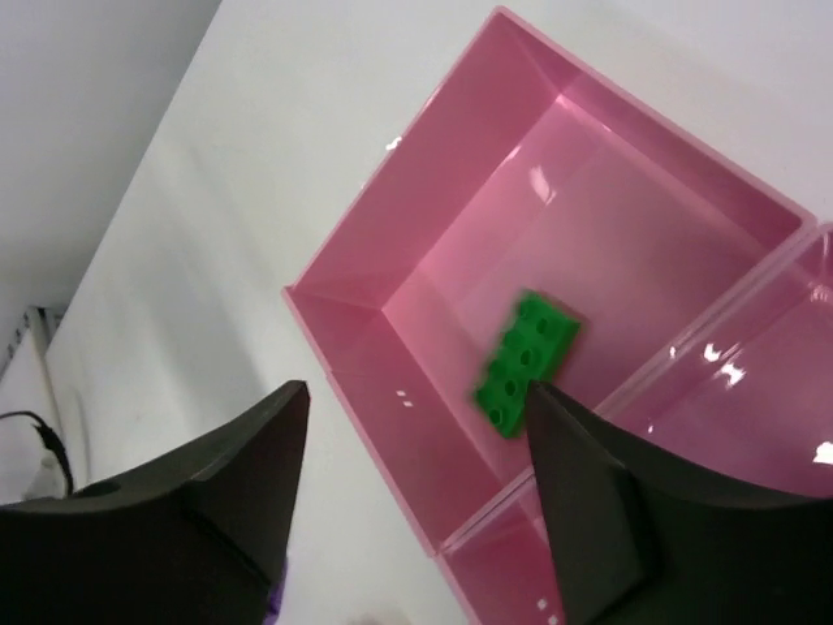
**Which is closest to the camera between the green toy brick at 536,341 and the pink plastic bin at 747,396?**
The pink plastic bin

